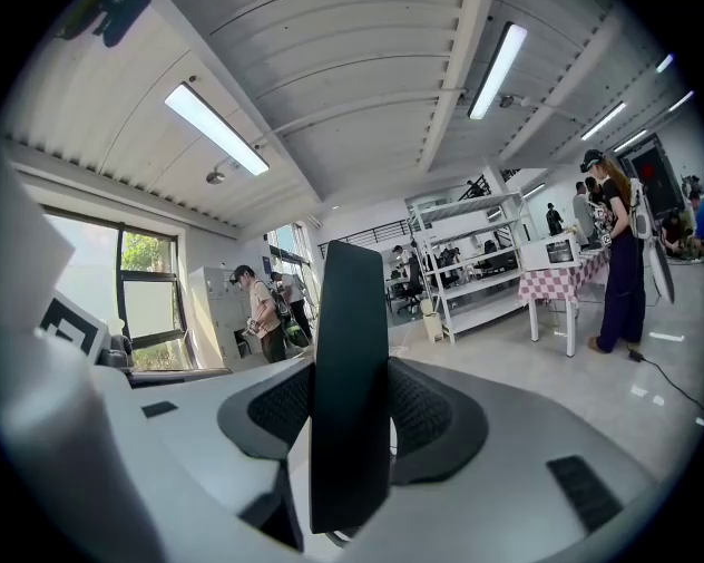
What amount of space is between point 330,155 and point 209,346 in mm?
3035

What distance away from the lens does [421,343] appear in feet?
7.727

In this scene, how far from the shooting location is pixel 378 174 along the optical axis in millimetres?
2694

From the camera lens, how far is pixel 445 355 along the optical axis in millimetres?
1809

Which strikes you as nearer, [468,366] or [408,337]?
[468,366]

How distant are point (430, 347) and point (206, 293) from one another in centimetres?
308.1

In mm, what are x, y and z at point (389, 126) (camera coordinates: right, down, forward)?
(471, -1978, 1660)

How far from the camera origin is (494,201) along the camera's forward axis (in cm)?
215.7

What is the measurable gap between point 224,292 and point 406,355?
8.815 ft

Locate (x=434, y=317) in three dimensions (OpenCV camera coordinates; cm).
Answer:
(122.3, 52.9, 230.3)

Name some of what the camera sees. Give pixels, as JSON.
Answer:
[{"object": "handset", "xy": [349, 299]}]

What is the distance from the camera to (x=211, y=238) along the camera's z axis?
2429mm

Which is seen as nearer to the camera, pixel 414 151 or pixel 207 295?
pixel 207 295

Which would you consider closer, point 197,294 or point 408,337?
point 197,294

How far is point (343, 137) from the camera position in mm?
1734

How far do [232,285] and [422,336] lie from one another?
3.095 metres

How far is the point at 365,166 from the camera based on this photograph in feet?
7.942

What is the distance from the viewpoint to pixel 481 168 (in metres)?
2.455
